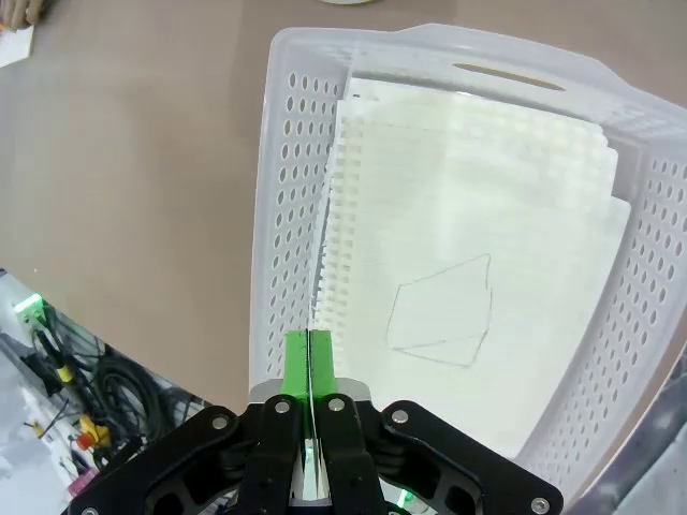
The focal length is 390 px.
the basket at <284, 161> depth estimate: 19 cm
the paper at <472, 215> depth estimate: 22 cm
the spot at pixel <478, 307> depth estimate: 24 cm
